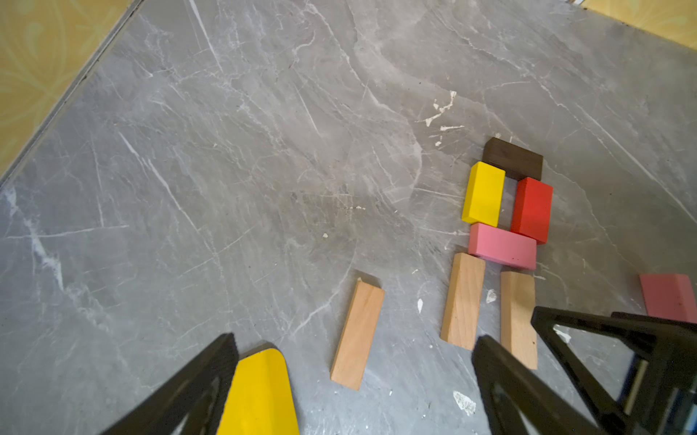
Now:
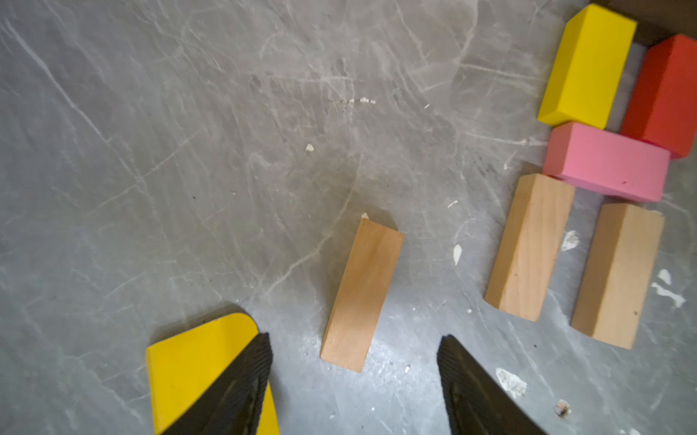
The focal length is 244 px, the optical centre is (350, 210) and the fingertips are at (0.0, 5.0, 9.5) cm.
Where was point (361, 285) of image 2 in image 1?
[358, 325]
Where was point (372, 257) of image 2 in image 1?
[365, 306]
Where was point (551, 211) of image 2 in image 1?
[473, 276]
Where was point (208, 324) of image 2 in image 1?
[249, 358]
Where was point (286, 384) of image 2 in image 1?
[303, 406]
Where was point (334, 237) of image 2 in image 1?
[339, 294]
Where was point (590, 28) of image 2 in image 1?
[480, 173]
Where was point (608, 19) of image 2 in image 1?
[490, 168]
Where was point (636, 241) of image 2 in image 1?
[521, 295]
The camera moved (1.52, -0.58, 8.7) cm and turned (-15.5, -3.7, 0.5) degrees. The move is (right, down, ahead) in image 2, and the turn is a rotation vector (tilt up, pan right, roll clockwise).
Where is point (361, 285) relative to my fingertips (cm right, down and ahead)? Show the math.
Match in image 1: (358, 325)
Lens distortion: small, but non-square pixels can throw off triangulation
Estimated depth ≈ 13.1 cm
Right of the camera ≈ 0.6 cm
Down from the camera ≈ 3.8 cm
Offset = (right, down, depth) − fingertips = (0.6, 3.8, 13.1) − (0.0, 5.0, 9.5) = (0.6, -1.2, 3.6) cm
Would closing now pinch that exact spot? no
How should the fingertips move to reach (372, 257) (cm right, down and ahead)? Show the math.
Match in image 1: (365, 306)
Lens distortion: small, but non-square pixels can throw off triangulation
Estimated depth ≈ 13.1 cm
Right of the camera = (x − centre x) × depth ÷ focal length = (372 − 350) × 13.1 ÷ 244 = 1.2 cm
Down from the camera = (y − centre y) × depth ÷ focal length = (257 − 210) × 13.1 ÷ 244 = 2.5 cm
Offset = (right, down, depth) − fingertips = (1.2, 2.5, 13.1) − (0.0, 5.0, 9.5) = (1.2, -2.5, 3.6) cm
Would closing now pinch that exact spot? no
